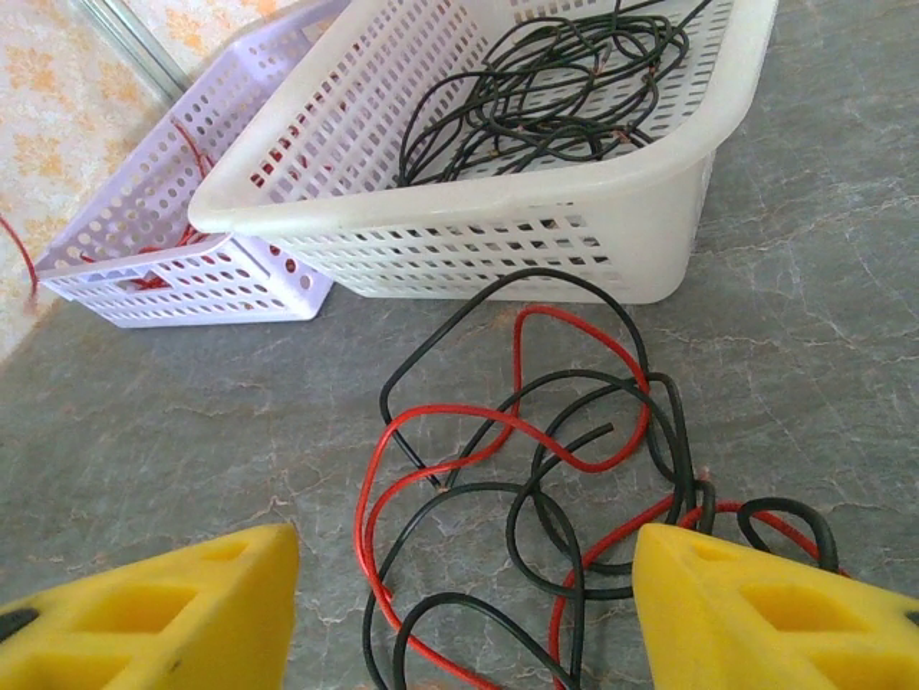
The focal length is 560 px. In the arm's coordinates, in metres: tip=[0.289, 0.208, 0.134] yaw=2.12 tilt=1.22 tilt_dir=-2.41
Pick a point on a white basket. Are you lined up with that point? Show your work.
White basket: pixel (503, 232)
Going straight down, the gripper lands at: (637, 680)
Error right in the picture: about -0.006 m
Error up in the picture: about 0.138 m
Picture right, in the arm's axes = (cos(yaw), sin(yaw)) = (cos(2.12), sin(2.12)) = (-0.522, 0.853)
Picture up, in the arm's axes = (-sin(yaw), cos(yaw)) = (-0.853, -0.522)
Move = error right * picture right + error up * picture up = -0.006 * (-0.522, 0.853) + 0.138 * (-0.853, -0.522) = (-0.115, -0.077) m
New position = tip + move = (0.289, 0.208) + (-0.115, -0.077) = (0.174, 0.131) m
Distance to move = sqrt((-0.115)^2 + (-0.077)^2) = 0.138 m
Lined up (within 0.02 m)? 0.138 >= 0.02, so no
